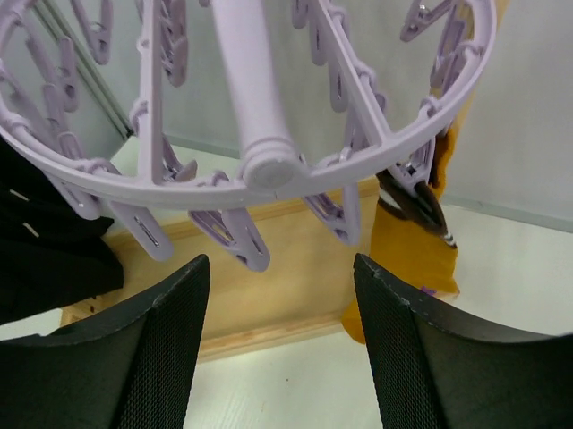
Order the spot at (374,319) and the spot at (157,189) by distance to the camera: which is closest? Tell me briefly.
=> The spot at (374,319) is in front.
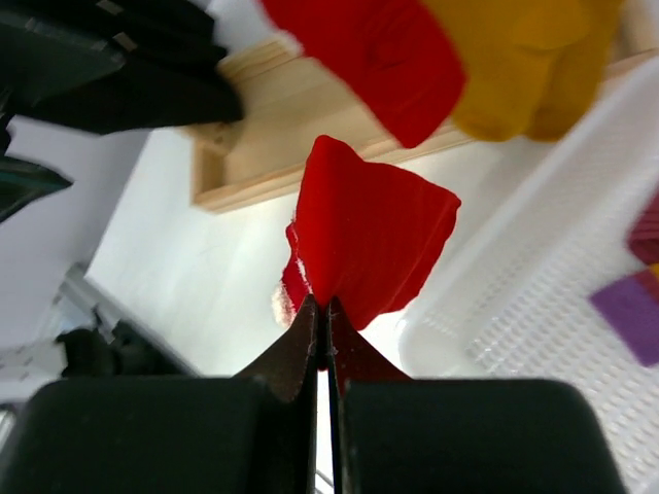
Order the spot at (51,309) and the spot at (568,365) by distance to the camera: which is closest? Tell me briefly.
=> The spot at (568,365) is in front.
